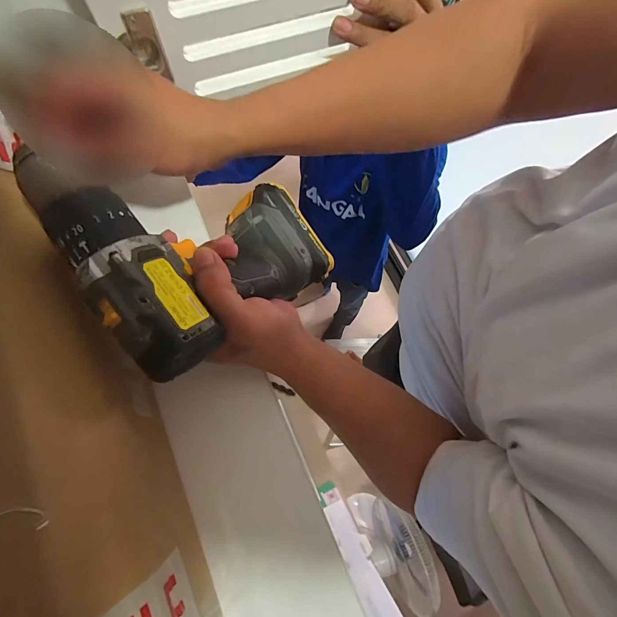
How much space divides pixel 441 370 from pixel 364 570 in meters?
0.998

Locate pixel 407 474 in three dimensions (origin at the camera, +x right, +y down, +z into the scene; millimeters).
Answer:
(96, 162, 322)

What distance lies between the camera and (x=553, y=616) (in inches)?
5.91

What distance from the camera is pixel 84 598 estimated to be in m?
0.143

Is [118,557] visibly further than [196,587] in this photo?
No

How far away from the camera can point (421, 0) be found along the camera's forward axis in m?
0.320

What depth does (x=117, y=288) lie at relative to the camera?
18.4cm

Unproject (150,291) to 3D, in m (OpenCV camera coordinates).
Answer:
(-0.091, -0.010, 0.189)

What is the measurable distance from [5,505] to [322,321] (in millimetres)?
1971

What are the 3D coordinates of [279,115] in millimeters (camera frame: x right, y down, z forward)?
(-23, -153, 263)

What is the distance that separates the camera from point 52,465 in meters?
0.159

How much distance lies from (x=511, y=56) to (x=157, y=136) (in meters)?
0.273

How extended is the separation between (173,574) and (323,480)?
1050mm

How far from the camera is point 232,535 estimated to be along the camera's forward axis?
0.258m

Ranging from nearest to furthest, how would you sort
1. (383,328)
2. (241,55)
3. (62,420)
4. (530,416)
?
(62,420) → (530,416) → (241,55) → (383,328)

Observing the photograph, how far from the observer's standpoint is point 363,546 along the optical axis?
3.536 feet

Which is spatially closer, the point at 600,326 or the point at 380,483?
the point at 600,326

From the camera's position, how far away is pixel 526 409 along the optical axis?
19.8cm

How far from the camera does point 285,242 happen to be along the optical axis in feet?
1.006

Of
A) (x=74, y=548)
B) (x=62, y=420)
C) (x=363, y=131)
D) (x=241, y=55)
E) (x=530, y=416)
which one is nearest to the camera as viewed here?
(x=74, y=548)

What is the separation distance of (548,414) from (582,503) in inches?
1.69

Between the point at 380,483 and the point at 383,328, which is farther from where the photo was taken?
the point at 383,328

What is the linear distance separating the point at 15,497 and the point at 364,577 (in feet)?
3.917
